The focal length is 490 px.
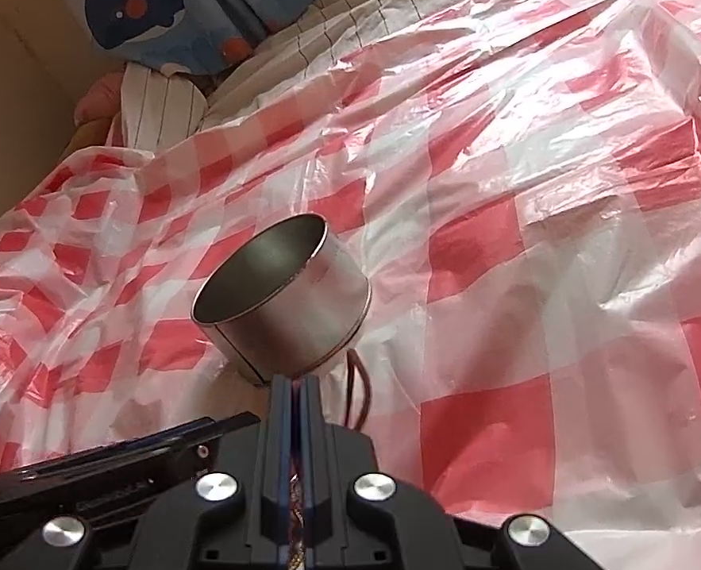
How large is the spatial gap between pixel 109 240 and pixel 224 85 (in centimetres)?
43.1

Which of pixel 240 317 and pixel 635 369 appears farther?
pixel 240 317

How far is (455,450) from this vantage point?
180 millimetres

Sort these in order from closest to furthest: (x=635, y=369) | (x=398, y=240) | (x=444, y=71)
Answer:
(x=635, y=369) → (x=398, y=240) → (x=444, y=71)

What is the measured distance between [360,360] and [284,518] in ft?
0.553

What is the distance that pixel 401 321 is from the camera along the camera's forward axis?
0.795 feet

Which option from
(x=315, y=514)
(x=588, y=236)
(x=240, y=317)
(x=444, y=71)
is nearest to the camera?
(x=315, y=514)

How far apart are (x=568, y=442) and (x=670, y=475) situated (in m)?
0.042

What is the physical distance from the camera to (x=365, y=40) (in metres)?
0.679

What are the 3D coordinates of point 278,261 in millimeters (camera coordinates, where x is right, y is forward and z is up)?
(-47, 319, 15)

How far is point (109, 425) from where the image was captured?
30.9 centimetres

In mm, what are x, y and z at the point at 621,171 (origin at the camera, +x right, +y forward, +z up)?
(128, 200, 51)

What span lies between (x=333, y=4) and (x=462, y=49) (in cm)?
50.6

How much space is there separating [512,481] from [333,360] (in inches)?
4.93

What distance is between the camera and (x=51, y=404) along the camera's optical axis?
39.5 centimetres

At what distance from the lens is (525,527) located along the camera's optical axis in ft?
0.223

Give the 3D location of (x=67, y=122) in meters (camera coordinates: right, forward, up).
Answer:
(-0.790, 1.159, 0.462)

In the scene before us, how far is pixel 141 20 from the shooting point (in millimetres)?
891

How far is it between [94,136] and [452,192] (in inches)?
31.91

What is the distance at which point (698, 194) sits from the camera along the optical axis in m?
0.165

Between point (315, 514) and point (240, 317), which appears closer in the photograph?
point (315, 514)

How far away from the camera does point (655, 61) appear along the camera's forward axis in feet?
0.757

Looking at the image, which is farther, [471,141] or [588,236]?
[471,141]
